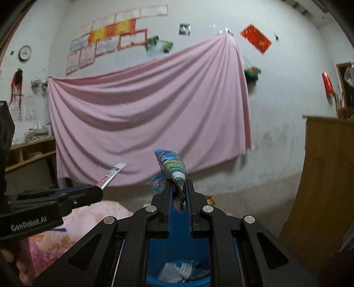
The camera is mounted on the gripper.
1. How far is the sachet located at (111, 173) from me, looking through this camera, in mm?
Maybe 156 millimeters.
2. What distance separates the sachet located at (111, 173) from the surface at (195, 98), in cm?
roughly 96.7 centimeters
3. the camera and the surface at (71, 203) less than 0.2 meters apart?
yes
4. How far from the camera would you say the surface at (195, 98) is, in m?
Roughly 1.002 meters from the viewpoint.
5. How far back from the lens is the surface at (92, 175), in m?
The camera is 1.000 meters from the surface at (92, 175).
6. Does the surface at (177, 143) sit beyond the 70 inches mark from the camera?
no
